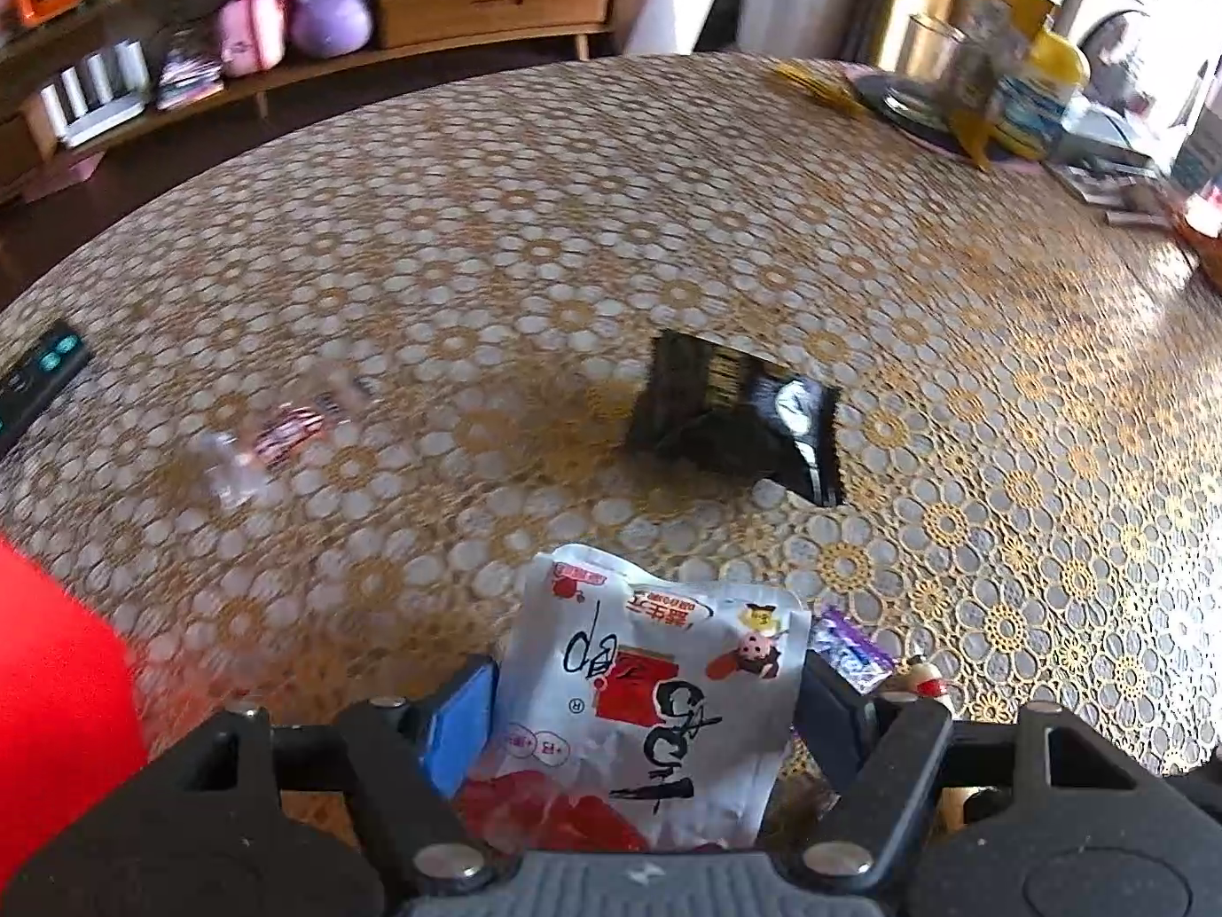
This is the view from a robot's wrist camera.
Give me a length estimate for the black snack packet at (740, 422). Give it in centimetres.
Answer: 6.8 cm
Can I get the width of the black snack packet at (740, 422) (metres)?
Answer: 0.043 m
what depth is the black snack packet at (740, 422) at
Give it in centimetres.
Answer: 20.8 cm
